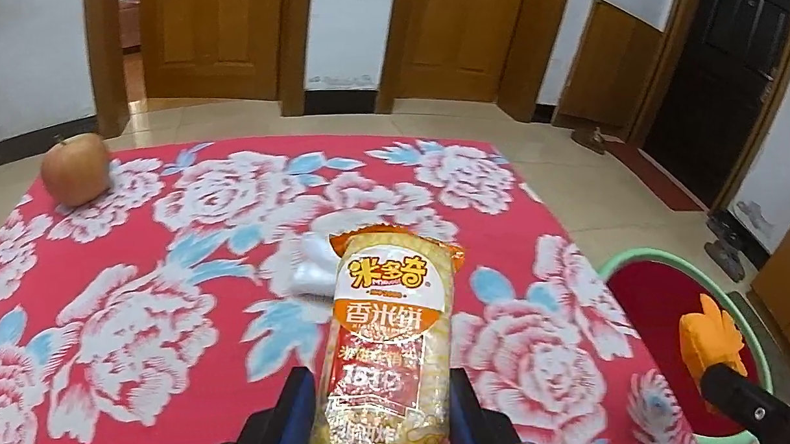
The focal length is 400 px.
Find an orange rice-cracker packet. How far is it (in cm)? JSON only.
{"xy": [381, 419], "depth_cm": 10.2}
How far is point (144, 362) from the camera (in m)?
0.197
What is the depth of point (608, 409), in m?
0.218
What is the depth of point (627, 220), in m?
1.522
